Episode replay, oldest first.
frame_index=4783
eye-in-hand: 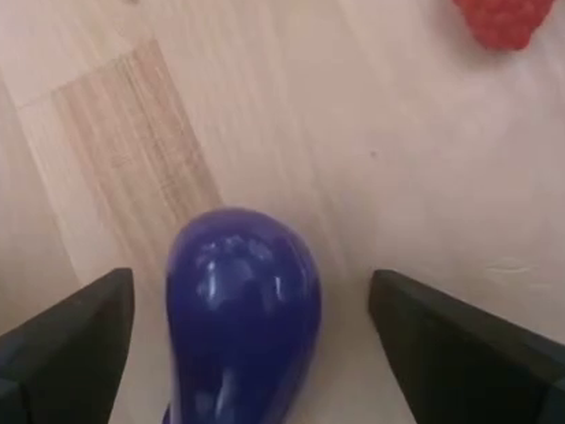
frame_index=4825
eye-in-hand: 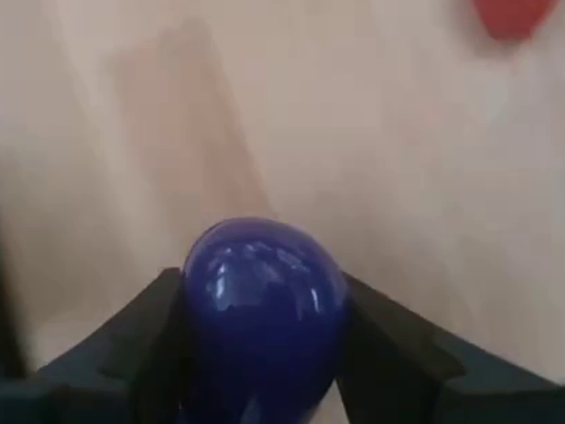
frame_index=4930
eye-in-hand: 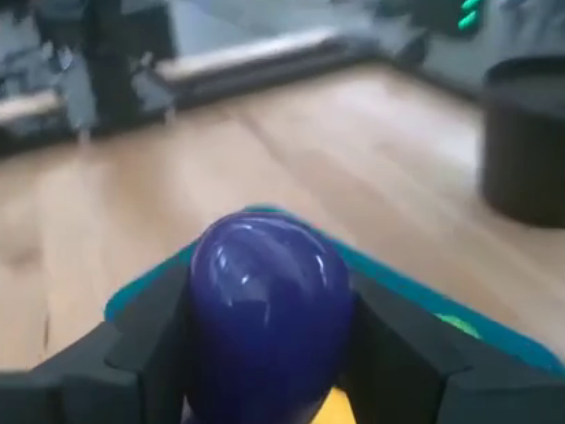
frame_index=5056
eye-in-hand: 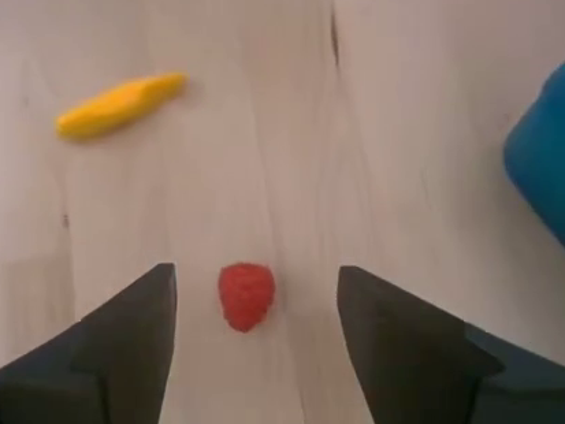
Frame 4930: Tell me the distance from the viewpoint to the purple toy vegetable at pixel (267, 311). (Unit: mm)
Approximately 80 mm
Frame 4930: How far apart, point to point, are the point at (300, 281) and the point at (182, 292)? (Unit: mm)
Approximately 22 mm
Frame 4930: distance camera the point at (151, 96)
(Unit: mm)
Approximately 559 mm
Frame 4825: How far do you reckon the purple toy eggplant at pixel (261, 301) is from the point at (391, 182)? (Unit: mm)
Approximately 72 mm
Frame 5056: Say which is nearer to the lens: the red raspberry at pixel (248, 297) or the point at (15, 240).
The red raspberry at pixel (248, 297)
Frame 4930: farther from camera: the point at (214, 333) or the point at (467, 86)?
The point at (467, 86)
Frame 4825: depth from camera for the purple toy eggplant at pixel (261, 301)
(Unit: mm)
Approximately 77 mm
